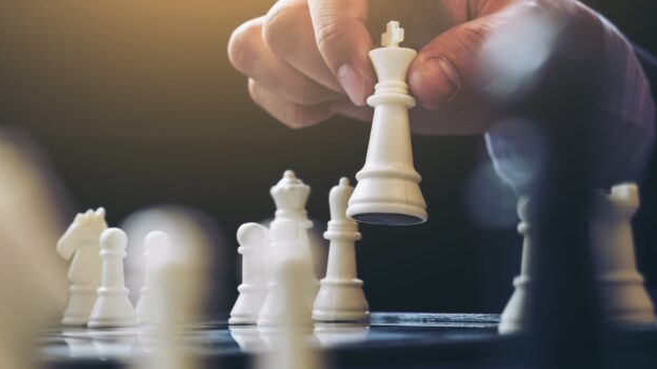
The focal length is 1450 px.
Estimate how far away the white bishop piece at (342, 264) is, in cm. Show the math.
Endpoints: (341, 178), (341, 323)
Actual span ≈ 5.8 cm
Apparent span = 323 − 178 = 145 px
Depth = focal length × actual span ÷ apparent span = 1450 × 5.8 ÷ 145 = 58.0 cm
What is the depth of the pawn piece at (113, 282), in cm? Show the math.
Endpoints: (112, 227), (111, 328)
Actual span ≈ 4.1 cm
Apparent span = √((112 − 111)² + (328 − 227)²) = 101 px
Depth = focal length × actual span ÷ apparent span = 1450 × 4.1 ÷ 101 = 58.9 cm
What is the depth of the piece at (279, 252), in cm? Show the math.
Endpoints: (287, 216), (273, 327)
Actual span ≈ 4.2 cm
Apparent span = √((287 − 273)² + (327 − 216)²) = 112 px
Depth = focal length × actual span ÷ apparent span = 1450 × 4.2 ÷ 112 = 54.4 cm
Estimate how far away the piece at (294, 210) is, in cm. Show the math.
Endpoints: (296, 175), (308, 303)
Actual span ≈ 6.0 cm
Apparent span = √((308 − 296)² + (303 − 175)²) = 129 px
Depth = focal length × actual span ÷ apparent span = 1450 × 6.0 ÷ 129 = 67.4 cm
